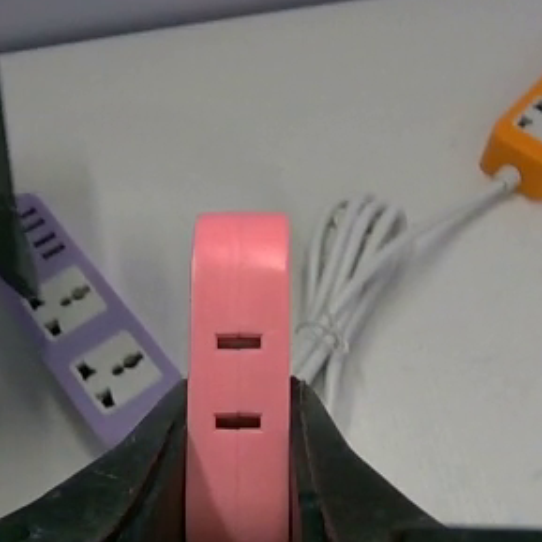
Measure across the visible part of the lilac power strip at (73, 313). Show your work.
Real size ≈ 4.6 cm
Opposite edges: (36, 343), (109, 286)
Apparent size = √((109 − 36)² + (343 − 286)²) = 93 px
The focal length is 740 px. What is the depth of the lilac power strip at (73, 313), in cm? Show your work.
Depth = focal length × real size / apparent size = 740 × 4.6 / 93 = 36.6 cm
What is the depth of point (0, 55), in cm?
51.8
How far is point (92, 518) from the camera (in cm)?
8.0
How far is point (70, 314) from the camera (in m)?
0.371
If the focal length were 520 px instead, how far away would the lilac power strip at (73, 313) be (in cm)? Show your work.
Depth = focal length × real size / apparent size = 520 × 4.6 / 93 = 25.7 cm
